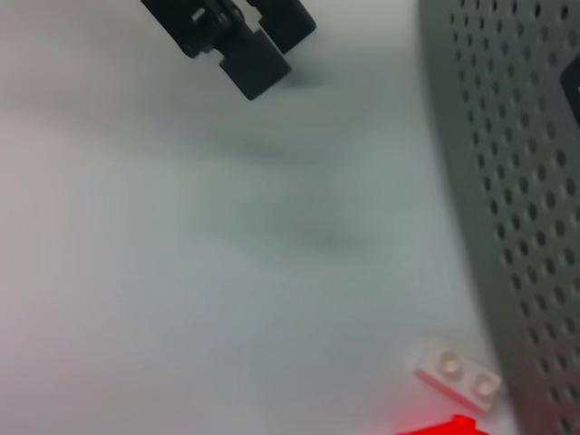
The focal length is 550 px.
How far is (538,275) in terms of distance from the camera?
0.645 feet

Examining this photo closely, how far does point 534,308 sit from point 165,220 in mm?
152

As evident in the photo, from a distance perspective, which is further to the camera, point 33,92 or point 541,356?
point 33,92

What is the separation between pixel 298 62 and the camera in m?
0.284

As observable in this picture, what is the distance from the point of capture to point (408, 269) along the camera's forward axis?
25.2cm

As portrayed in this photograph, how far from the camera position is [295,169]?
0.261 metres

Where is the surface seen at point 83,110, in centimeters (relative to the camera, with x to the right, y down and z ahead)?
(-9.6, -5.0, 25.3)

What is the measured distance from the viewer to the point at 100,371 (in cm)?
21.3

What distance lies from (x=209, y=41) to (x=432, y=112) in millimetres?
124

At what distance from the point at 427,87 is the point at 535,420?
6.10 inches

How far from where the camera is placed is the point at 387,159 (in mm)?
272

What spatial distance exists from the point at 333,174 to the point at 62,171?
122mm

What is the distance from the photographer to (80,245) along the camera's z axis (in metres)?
0.230

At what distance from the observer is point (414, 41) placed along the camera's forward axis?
0.931ft

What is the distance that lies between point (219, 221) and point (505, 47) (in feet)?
0.440

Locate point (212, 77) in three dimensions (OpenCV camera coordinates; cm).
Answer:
(-4.1, -7.0, 27.2)

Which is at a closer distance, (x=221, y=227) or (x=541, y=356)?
(x=541, y=356)

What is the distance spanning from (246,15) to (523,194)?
0.169 metres

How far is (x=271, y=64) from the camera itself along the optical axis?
0.640ft

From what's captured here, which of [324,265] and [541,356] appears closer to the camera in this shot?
[541,356]

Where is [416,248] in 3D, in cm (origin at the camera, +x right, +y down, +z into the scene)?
(5.7, 1.3, 25.7)
